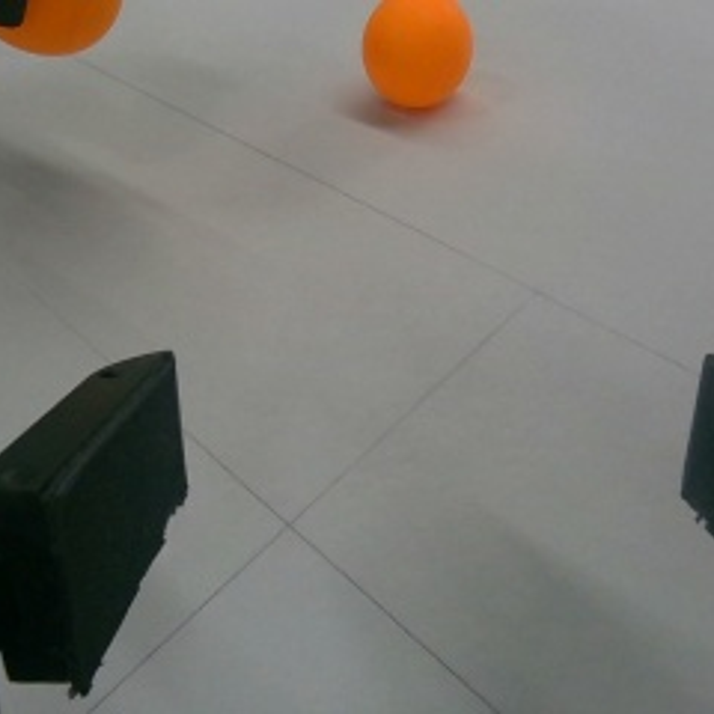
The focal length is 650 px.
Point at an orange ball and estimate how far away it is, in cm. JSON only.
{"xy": [415, 40], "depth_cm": 21.7}
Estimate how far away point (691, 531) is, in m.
0.130
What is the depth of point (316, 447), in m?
0.148
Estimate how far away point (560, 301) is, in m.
0.175
